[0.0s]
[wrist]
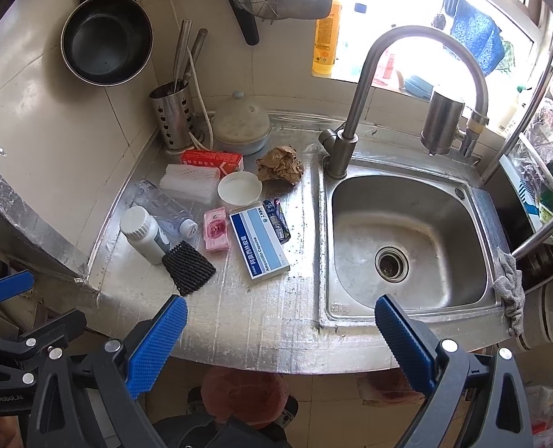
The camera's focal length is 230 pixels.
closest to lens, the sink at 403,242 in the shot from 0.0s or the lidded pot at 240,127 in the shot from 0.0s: The lidded pot
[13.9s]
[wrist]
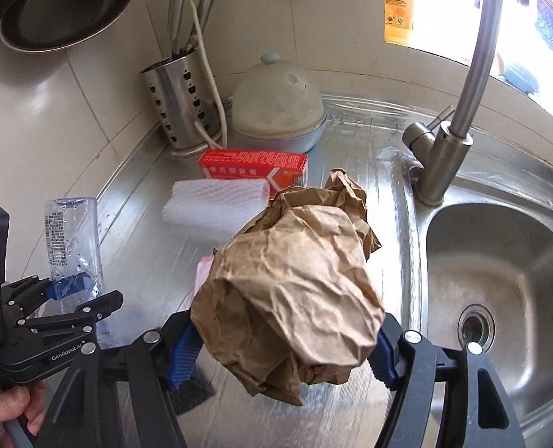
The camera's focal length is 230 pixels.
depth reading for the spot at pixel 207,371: 178 mm
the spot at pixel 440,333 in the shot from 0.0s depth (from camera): 323 mm
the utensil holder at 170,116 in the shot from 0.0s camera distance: 454 mm
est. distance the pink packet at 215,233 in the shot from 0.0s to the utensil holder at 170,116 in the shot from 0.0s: 301 mm
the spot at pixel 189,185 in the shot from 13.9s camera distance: 286 mm
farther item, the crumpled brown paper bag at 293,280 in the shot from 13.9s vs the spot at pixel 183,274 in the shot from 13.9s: The spot at pixel 183,274 in the shot from 13.9s
